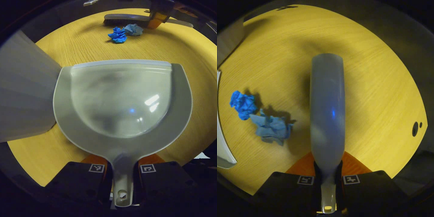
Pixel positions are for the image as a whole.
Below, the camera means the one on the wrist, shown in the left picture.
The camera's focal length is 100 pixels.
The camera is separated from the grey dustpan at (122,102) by 134 mm.
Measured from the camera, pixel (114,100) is 136 mm away.
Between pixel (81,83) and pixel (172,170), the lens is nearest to pixel (172,170).
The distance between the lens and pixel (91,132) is 132 mm.
